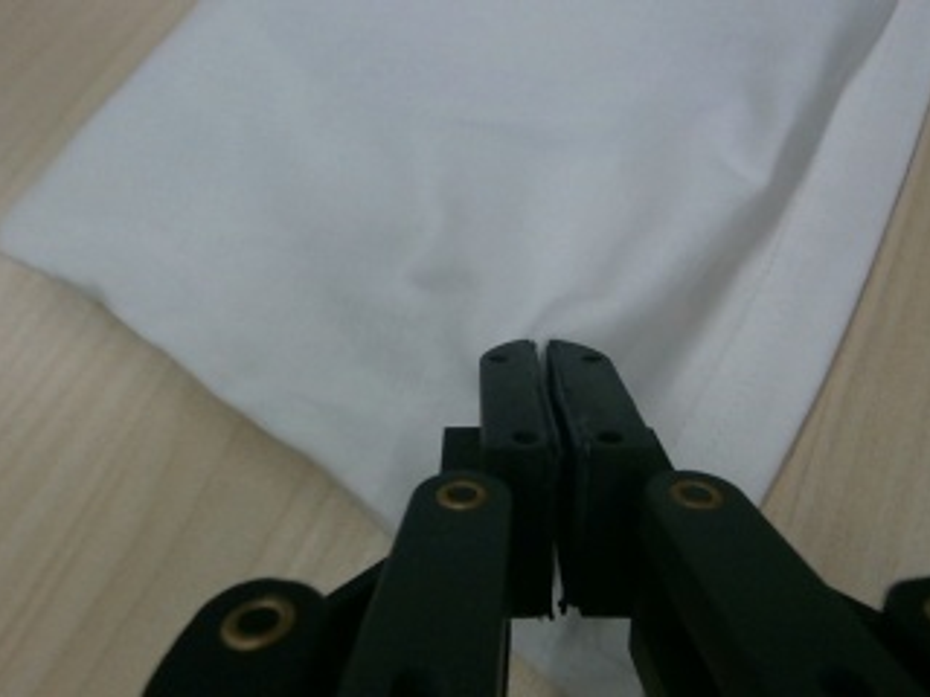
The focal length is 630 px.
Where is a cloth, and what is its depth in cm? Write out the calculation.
Pixel: (454, 175)
Edge pixels: (27, 264), (870, 264)
Span in pixels = 870 - 27 = 843 px
True span ≈ 19.6 cm
Distance from the camera = focal length × true span / span in pixels = 630 × 19.6 / 843 = 14.6 cm
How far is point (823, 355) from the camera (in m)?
0.127
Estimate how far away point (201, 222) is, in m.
0.159
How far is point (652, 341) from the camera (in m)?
0.122
